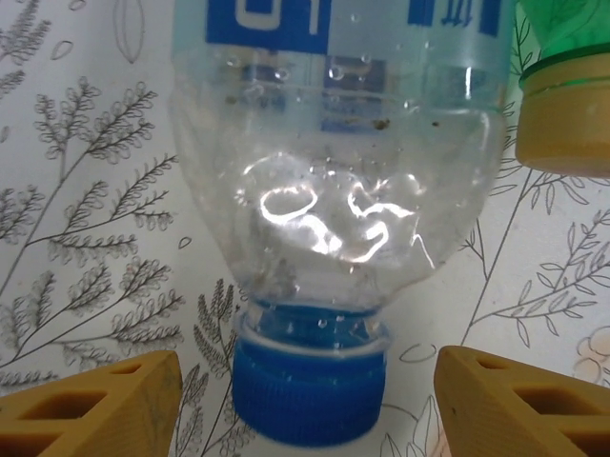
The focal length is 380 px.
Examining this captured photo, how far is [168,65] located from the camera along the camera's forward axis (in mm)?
105

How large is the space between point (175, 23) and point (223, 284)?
75mm

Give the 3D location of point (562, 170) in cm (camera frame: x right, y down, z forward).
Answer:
(5.6, -1.2, 7.9)

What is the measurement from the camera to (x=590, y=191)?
0.345 ft

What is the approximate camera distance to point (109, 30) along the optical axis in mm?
105

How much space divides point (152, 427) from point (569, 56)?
110mm

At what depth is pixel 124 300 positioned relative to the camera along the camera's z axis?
0.361 feet

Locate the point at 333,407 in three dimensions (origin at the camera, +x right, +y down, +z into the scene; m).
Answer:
(0.006, 0.033, 0.069)

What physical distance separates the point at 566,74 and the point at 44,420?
0.109 metres

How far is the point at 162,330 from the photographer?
0.363 ft

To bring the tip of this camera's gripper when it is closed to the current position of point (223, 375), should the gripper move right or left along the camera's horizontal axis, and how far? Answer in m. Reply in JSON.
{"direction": "left", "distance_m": 0.025}

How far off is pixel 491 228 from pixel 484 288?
0.017 m

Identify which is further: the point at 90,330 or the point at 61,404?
the point at 90,330

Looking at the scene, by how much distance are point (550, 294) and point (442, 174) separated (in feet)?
0.168

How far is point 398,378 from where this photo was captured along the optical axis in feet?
0.361

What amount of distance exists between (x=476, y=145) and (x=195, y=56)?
0.257 feet

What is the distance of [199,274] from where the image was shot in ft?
0.358

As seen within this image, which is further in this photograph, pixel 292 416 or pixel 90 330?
pixel 90 330

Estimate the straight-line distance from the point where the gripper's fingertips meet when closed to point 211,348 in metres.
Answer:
0.033

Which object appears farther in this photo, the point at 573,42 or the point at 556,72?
the point at 573,42

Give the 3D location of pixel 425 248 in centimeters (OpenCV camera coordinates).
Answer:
(3.5, 0.6, 10.4)

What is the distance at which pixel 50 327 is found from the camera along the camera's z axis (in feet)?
0.365

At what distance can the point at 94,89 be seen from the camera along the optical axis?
106mm

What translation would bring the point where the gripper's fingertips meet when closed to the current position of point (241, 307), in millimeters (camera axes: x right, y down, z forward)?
(-19, -12, 16)

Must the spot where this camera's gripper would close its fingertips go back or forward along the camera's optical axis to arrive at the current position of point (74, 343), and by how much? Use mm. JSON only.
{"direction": "forward", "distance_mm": 18}
